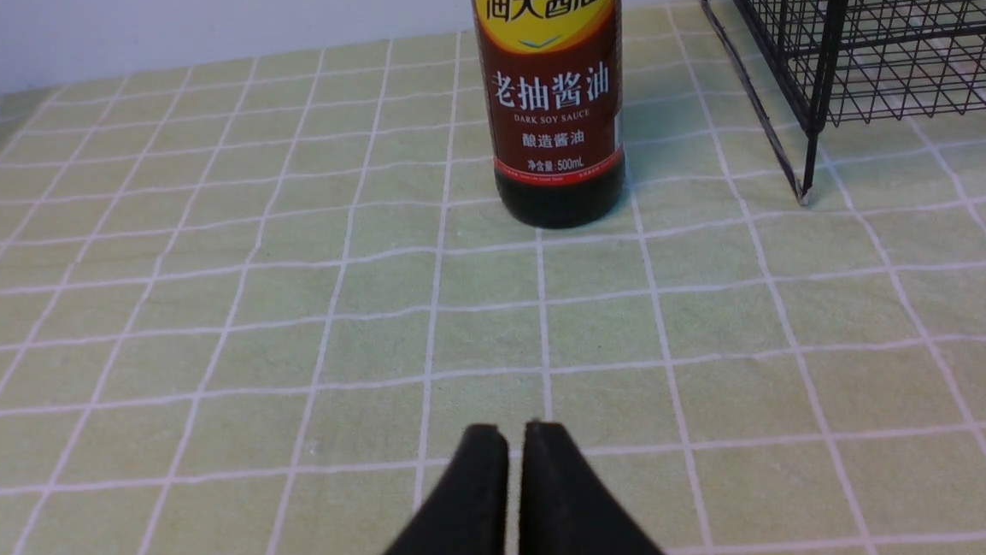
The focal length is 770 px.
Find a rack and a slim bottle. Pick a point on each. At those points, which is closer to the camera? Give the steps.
Rack: pixel (951, 58), depth ≈ 44.0 cm
Slim bottle: pixel (548, 11), depth ≈ 28.5 cm
Comparison: 28.5 < 44.0
Closer: slim bottle
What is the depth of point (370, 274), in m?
0.359
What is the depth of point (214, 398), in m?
0.311
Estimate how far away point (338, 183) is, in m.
0.418
